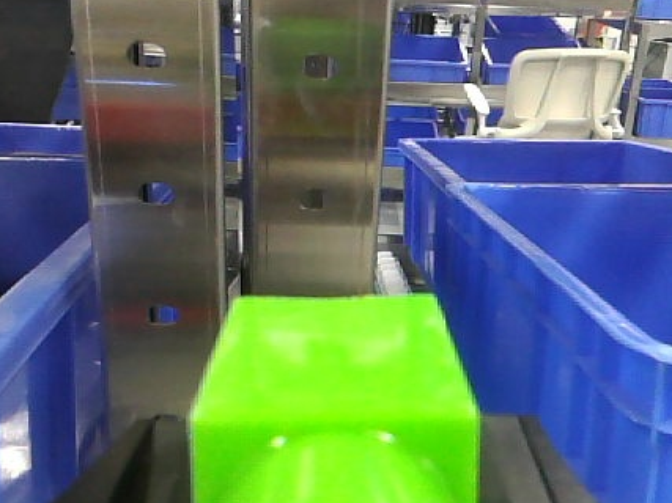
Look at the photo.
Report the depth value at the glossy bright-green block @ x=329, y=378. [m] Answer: Approximately 0.096 m
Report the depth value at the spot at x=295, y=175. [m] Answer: Approximately 0.286 m
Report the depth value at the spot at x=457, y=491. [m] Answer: Approximately 0.091 m
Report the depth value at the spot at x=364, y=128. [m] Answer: Approximately 0.291 m
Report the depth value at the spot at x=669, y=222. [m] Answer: Approximately 0.714 m
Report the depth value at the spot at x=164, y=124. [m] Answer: Approximately 0.259 m
